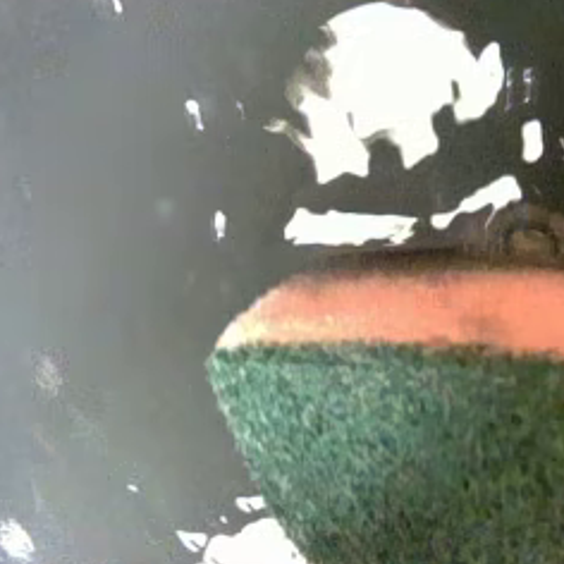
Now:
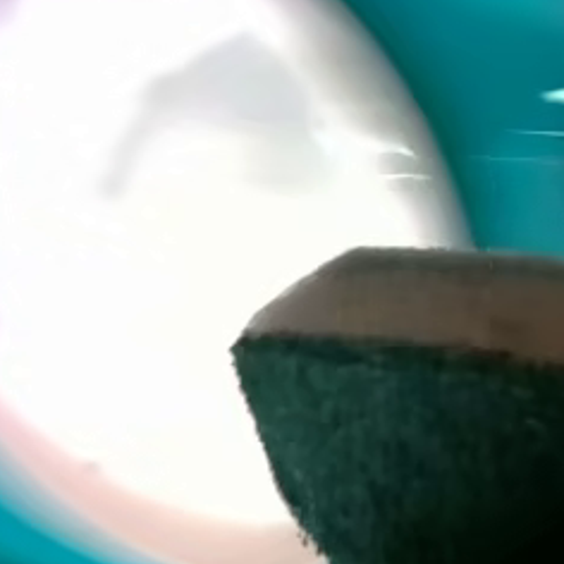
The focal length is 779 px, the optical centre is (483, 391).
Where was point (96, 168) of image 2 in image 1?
out of view
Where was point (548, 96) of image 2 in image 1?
out of view
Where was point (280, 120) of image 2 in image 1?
out of view
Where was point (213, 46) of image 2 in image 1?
out of view
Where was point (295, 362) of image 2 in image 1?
on the gripper
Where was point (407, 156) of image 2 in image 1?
out of view
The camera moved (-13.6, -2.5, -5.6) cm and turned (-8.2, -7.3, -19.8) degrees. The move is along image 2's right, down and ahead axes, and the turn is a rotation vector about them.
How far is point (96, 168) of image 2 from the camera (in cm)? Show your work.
Same point in image 1: out of view, so can't triangulate
Depth ≈ 20.7 cm
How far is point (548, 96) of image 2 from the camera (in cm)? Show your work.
Same point in image 1: out of view, so can't triangulate
Depth ≈ 16.1 cm
